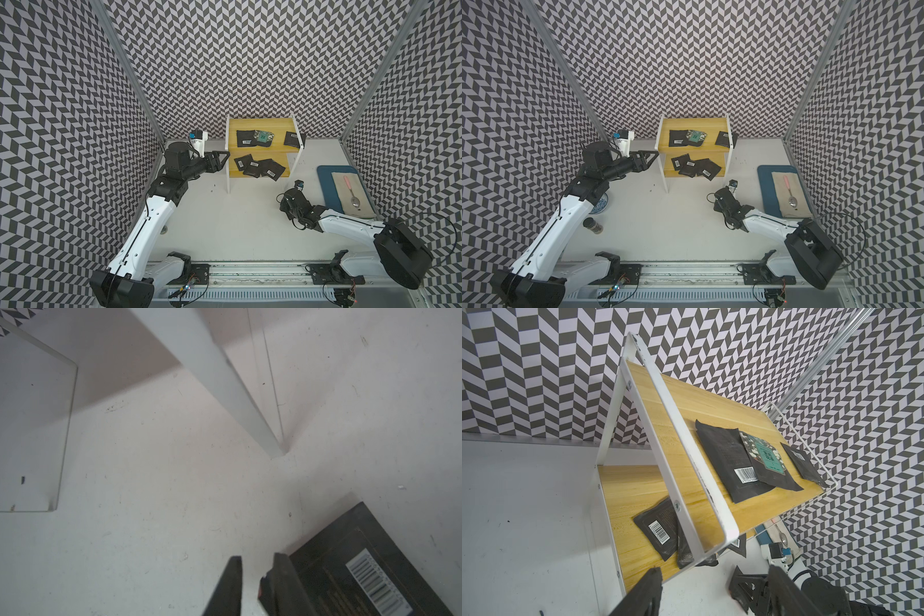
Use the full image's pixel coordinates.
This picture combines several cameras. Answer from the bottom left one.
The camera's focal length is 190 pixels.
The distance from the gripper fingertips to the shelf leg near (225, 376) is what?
8.1 cm.
